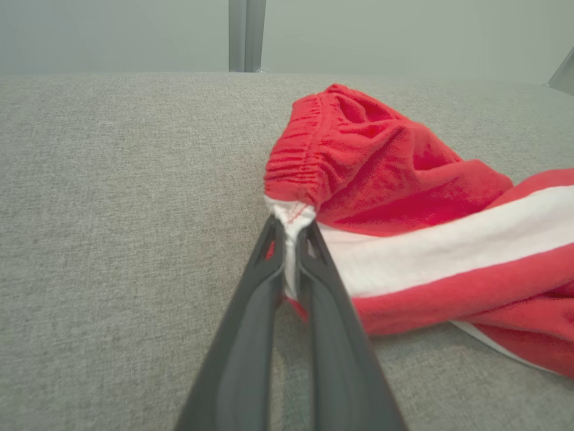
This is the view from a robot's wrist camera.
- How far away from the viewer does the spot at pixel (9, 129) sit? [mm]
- 177 mm.
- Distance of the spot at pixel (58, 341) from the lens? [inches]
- 4.1 in.
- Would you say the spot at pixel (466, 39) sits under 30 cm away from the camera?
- No.
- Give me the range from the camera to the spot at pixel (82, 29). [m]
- 0.466 m.
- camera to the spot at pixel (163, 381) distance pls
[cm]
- 10.2 cm.
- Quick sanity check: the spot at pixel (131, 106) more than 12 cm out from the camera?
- Yes.
